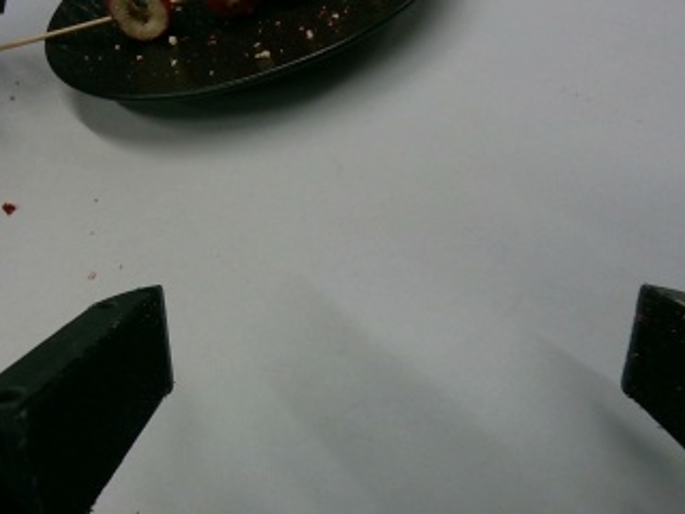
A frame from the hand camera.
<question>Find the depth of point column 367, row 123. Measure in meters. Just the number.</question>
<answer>0.180</answer>
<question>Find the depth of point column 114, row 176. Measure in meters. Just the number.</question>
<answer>0.194</answer>
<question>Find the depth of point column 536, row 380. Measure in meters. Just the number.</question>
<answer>0.112</answer>
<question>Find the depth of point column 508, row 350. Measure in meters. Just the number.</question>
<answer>0.118</answer>
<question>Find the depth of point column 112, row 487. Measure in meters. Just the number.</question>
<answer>0.120</answer>
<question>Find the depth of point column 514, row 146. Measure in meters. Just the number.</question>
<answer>0.157</answer>
